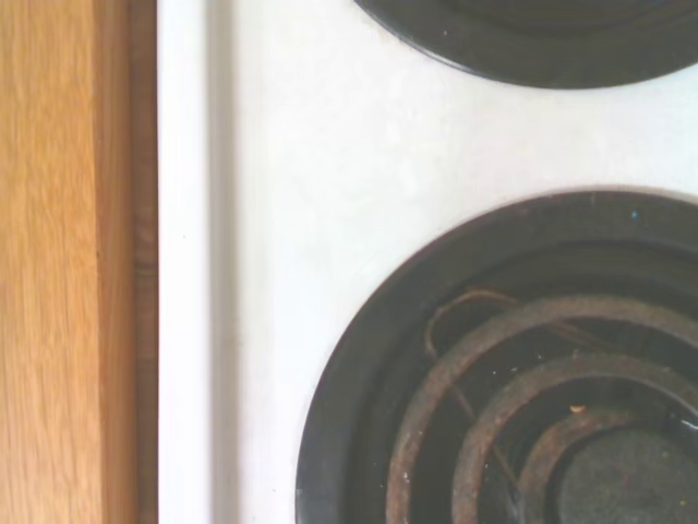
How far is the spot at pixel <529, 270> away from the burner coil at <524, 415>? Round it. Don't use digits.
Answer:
Four centimetres
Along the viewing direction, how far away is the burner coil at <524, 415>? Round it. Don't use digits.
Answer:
Twenty centimetres
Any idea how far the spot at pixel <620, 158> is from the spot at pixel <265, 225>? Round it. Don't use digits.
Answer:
Eleven centimetres
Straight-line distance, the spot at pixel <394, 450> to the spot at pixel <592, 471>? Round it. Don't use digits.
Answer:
Six centimetres
